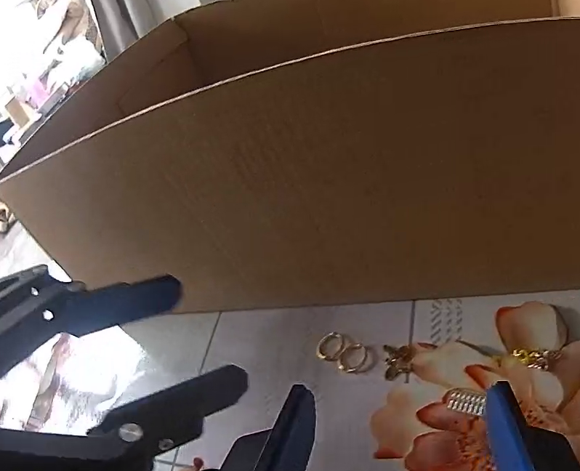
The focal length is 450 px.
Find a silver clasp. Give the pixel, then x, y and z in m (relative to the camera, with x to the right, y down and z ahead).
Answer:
(468, 403), at (0.059, 0.057, 0.136)

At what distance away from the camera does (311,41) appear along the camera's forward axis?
320 mm

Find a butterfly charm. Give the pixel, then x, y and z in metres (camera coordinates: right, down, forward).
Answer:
(399,360), at (0.041, 0.047, 0.161)

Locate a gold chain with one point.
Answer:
(533, 357)

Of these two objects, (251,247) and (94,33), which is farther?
(94,33)

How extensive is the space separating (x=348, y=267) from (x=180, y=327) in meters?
0.106

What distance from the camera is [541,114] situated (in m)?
0.100

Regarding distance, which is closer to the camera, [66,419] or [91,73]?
[66,419]

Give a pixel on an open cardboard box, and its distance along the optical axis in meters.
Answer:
[350,160], 0.130 meters

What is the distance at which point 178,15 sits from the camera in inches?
12.99

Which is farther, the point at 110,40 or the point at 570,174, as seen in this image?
the point at 110,40

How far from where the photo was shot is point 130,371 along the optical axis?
0.729 feet

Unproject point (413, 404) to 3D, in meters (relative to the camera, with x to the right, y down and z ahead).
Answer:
(0.042, 0.060, 0.145)

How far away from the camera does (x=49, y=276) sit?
18.8 centimetres

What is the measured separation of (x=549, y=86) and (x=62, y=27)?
2177 millimetres

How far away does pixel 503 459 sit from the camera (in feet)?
0.280

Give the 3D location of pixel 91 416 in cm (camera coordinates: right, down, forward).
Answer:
(-11.2, 9.1, 21.1)

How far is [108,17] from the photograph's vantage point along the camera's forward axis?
5.357ft

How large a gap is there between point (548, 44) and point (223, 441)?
176 mm

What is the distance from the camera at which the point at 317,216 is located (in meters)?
0.152

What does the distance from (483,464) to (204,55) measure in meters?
0.350
